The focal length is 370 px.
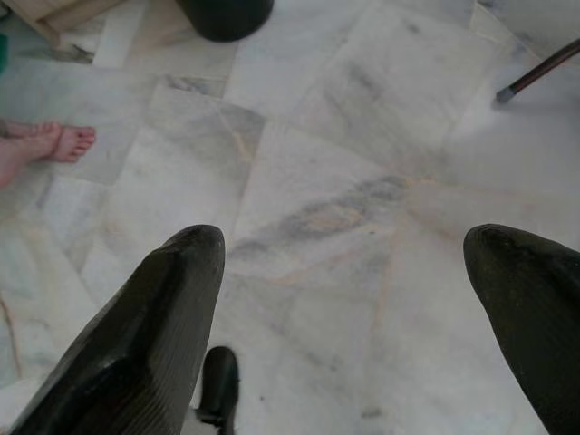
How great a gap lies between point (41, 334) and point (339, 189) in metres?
0.74

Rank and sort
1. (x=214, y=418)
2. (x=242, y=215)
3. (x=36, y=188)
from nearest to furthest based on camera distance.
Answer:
1. (x=214, y=418)
2. (x=242, y=215)
3. (x=36, y=188)

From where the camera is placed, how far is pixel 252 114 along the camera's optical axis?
2.831ft

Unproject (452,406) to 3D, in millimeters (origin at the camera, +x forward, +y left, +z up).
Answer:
(619, -281, -329)

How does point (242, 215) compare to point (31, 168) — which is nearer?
point (242, 215)

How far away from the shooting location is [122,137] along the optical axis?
3.025 ft

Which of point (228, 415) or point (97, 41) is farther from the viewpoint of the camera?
point (97, 41)

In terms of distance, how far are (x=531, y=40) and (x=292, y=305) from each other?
2.571 feet

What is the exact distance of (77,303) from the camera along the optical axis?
0.83 meters

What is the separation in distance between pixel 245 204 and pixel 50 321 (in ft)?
1.70

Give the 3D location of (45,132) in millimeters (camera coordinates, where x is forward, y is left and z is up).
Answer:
(904, 591, 195)

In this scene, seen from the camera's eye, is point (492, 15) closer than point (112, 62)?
Yes

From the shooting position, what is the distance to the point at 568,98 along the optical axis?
0.77 metres

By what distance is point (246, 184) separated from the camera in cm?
81.4

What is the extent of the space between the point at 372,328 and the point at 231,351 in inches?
10.66

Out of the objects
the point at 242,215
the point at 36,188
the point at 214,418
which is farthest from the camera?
the point at 36,188

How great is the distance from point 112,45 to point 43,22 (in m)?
0.19

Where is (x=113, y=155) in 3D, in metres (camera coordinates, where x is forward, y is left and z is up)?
(0.914, 0.430, 0.141)

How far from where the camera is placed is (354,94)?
839 millimetres

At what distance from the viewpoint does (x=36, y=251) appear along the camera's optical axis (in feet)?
2.93

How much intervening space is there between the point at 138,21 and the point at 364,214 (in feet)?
2.69

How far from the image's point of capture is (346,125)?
2.692 ft

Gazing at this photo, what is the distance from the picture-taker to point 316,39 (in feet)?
2.92
